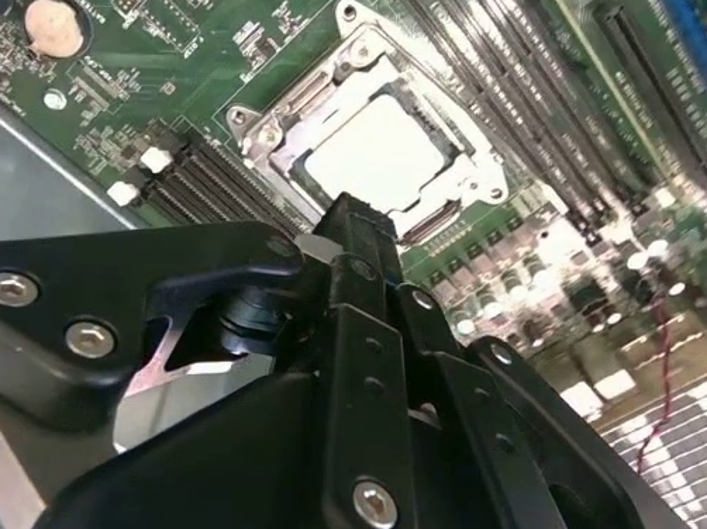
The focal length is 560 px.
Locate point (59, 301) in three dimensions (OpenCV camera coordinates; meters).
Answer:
(-0.039, 0.005, 0.072)

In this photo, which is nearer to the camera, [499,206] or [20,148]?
[20,148]

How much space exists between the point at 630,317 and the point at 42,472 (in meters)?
0.274

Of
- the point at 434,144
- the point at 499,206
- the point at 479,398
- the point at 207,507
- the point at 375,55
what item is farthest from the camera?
the point at 499,206

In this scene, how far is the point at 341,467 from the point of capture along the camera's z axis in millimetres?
67

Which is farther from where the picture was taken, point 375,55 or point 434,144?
point 434,144

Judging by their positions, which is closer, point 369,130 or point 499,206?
point 369,130

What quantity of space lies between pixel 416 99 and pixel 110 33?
116mm

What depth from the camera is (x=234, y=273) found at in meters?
0.100

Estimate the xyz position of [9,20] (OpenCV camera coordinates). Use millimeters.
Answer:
(-125, -89, 192)

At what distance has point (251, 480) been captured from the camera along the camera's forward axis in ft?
0.220

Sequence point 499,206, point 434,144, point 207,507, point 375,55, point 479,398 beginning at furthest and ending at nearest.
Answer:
point 499,206 > point 434,144 > point 375,55 > point 479,398 > point 207,507

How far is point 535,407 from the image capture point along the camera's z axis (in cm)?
11.0

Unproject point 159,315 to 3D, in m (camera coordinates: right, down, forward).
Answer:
(-0.032, 0.008, 0.089)

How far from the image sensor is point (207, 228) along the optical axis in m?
0.106

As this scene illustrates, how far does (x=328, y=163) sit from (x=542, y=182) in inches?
3.57

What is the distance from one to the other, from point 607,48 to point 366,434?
19.4cm

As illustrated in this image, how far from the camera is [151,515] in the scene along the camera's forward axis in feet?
0.186

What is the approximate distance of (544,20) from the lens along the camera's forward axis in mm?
197

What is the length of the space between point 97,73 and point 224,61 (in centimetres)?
4.9

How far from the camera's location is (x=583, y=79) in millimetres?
210

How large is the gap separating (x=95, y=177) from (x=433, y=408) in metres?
0.187

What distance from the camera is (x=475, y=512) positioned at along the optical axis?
0.076 m
